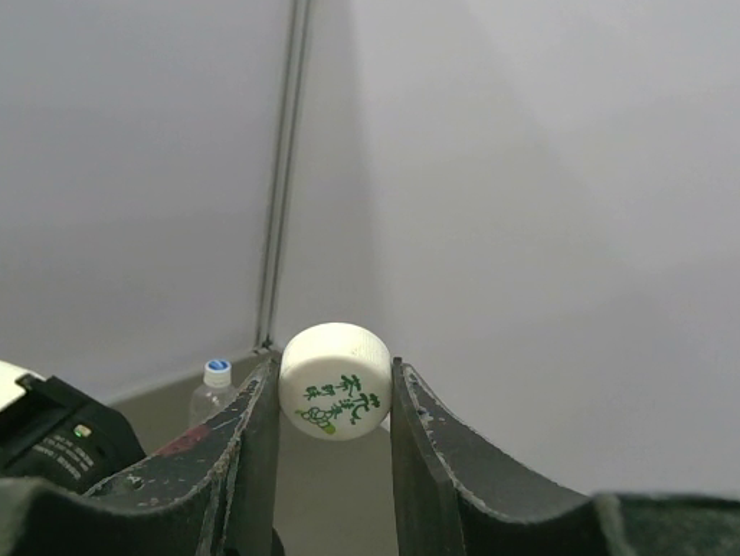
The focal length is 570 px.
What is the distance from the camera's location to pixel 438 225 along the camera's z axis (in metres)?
0.863

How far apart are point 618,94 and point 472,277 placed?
306 mm

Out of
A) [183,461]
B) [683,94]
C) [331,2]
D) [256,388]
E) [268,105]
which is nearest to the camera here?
[183,461]

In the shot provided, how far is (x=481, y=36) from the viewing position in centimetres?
75.9

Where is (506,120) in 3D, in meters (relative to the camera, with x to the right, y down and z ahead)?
(0.180, -0.209, 0.760)

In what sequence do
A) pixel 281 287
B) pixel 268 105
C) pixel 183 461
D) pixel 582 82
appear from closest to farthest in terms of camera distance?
pixel 183 461 < pixel 582 82 < pixel 268 105 < pixel 281 287

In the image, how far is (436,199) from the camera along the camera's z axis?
0.857 metres

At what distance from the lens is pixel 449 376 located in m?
0.896

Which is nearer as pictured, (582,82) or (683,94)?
(683,94)

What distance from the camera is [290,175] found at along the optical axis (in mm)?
1055

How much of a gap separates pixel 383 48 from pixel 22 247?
0.599m

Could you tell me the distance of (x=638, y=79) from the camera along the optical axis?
25.41 inches

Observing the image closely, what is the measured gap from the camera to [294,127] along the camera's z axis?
102.0 cm

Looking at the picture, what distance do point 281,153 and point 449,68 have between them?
364 mm

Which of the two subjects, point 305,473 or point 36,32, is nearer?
point 36,32

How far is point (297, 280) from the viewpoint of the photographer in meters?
1.101

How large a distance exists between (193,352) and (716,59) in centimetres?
91.9

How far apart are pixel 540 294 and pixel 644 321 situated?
13.4 cm

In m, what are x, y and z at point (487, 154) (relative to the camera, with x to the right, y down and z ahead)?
(0.161, -0.169, 0.787)

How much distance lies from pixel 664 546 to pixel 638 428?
77.6cm

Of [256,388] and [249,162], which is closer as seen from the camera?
[256,388]

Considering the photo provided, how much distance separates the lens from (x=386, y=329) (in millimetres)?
968

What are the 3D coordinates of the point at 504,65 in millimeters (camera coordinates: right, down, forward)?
(175, -276, 748)
